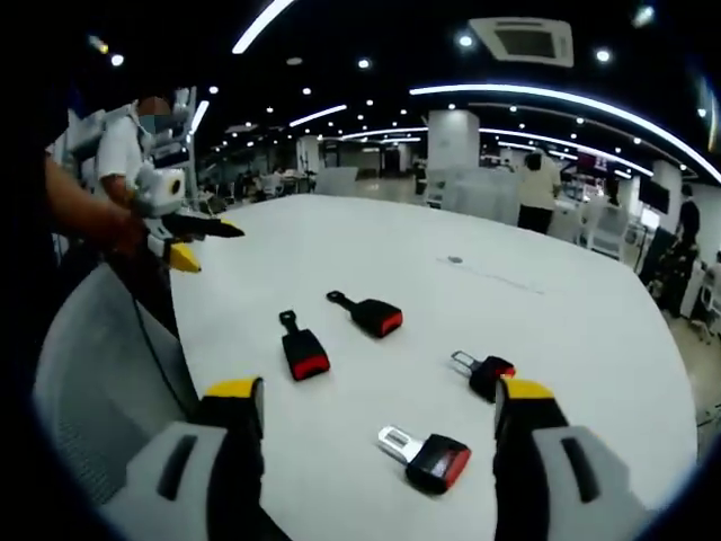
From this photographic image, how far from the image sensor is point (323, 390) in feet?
0.837

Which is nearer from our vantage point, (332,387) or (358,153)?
(332,387)

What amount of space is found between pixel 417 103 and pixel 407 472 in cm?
640.6

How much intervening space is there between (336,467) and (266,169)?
7.145 meters

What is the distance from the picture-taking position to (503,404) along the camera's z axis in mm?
108

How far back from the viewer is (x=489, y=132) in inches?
203.44

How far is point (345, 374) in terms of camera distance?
27.8cm

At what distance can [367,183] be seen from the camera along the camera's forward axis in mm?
6042

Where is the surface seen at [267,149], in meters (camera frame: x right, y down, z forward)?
(-2.926, -3.641, 5.683)

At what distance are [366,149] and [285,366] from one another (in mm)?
6736

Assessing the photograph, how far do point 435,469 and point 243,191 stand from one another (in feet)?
21.192

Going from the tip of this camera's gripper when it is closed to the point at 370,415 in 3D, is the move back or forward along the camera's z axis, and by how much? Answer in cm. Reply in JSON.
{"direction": "forward", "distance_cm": 9.9}

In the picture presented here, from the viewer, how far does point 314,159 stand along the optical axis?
6009 millimetres

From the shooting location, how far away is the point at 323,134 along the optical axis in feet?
19.511

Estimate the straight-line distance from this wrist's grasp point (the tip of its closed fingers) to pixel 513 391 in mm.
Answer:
85

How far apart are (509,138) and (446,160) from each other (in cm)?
234.4

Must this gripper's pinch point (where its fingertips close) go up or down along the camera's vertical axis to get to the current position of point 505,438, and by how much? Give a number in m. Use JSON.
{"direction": "down", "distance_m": 0.027}

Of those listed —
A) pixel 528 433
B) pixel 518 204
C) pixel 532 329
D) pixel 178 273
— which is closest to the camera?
pixel 528 433

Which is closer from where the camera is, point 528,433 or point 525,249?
point 528,433

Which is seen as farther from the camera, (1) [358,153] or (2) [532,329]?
(1) [358,153]

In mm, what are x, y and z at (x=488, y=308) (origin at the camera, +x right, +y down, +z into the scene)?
(218, 60, 394)

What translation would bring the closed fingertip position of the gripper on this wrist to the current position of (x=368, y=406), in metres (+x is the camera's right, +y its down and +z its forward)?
(-0.004, 0.083, 0.110)

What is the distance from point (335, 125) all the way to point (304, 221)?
637.2cm

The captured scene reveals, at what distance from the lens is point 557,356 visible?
10.41 inches

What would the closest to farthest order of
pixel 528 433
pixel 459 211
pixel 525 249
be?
1. pixel 528 433
2. pixel 525 249
3. pixel 459 211

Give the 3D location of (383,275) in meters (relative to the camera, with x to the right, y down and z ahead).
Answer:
(0.032, 0.000, 0.520)

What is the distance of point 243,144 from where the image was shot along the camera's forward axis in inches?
208.58
